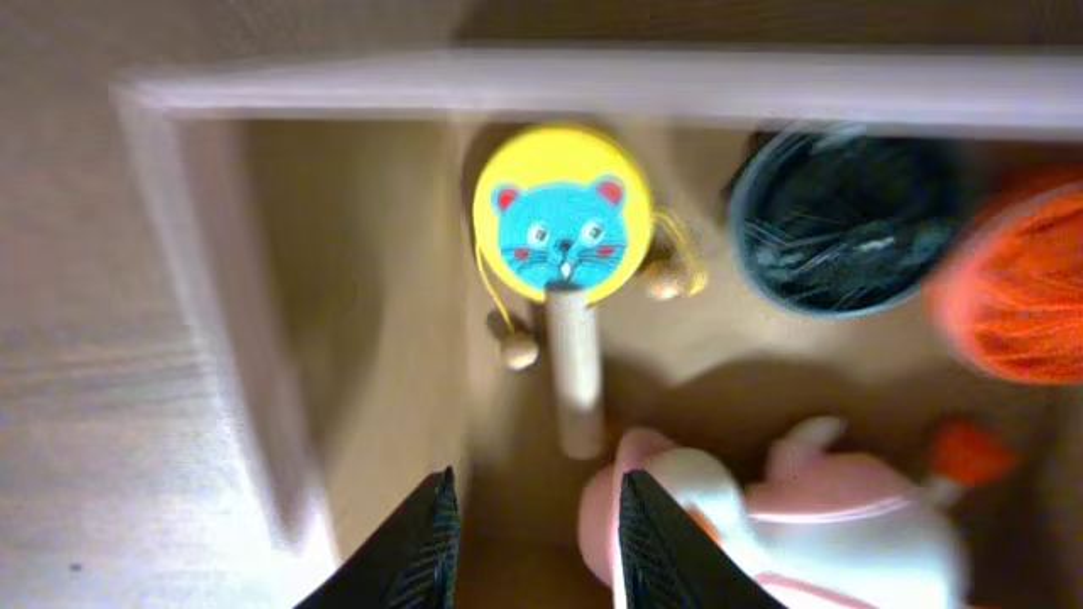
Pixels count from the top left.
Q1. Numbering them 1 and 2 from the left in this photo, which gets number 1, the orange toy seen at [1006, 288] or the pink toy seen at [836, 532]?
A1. the pink toy

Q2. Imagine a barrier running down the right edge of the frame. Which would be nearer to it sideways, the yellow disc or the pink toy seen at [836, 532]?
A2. the pink toy

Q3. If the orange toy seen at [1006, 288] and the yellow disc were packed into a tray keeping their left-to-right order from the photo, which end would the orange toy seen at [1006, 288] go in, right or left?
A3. right

